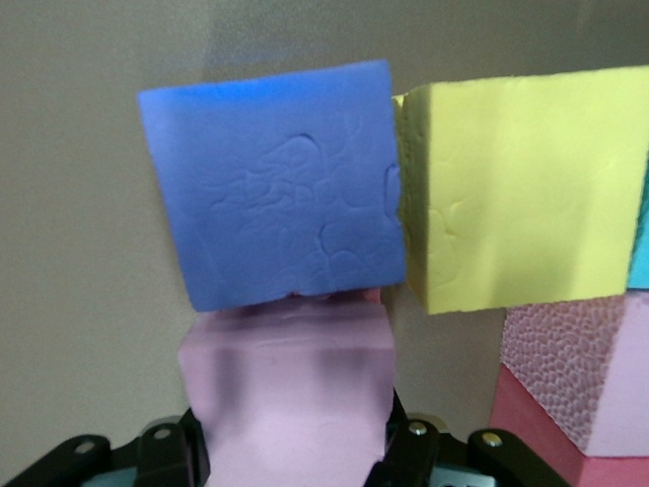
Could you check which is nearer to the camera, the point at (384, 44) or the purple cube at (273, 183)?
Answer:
The purple cube at (273, 183), it seems.
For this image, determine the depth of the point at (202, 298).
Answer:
The camera is 10.5 cm from the point at (202, 298).
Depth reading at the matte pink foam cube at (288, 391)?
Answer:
The depth is 11.1 cm.
